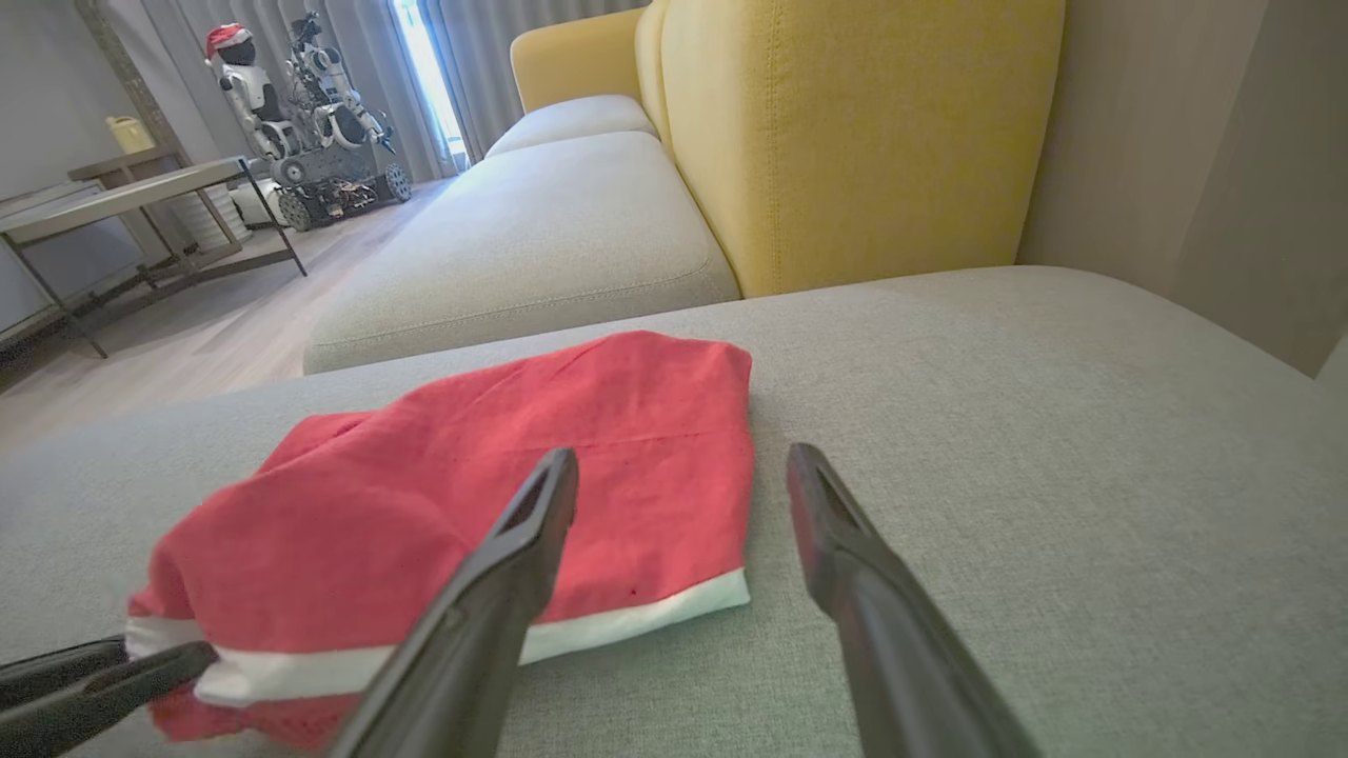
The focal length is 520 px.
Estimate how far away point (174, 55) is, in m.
2.805
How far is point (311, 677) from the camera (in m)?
0.158
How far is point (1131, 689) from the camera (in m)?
0.166
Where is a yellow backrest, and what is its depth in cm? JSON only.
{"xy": [858, 106], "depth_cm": 47.9}
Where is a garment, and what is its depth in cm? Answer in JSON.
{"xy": [301, 570], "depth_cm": 17.0}
